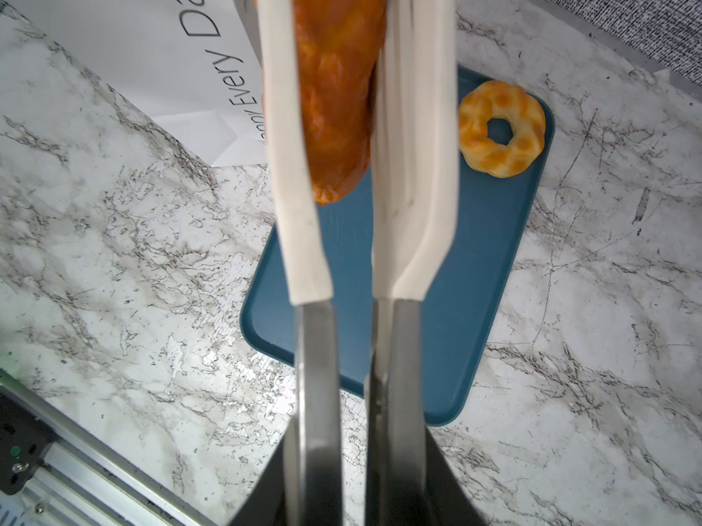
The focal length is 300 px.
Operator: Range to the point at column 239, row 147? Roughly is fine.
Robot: About 32 centimeters.
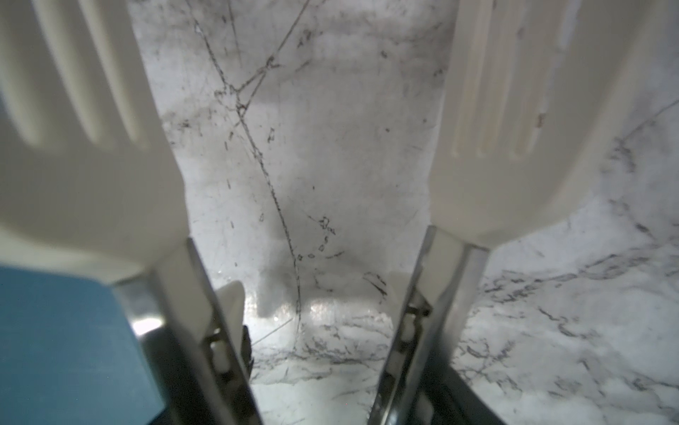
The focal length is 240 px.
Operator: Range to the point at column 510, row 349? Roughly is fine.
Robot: About 11 centimeters.
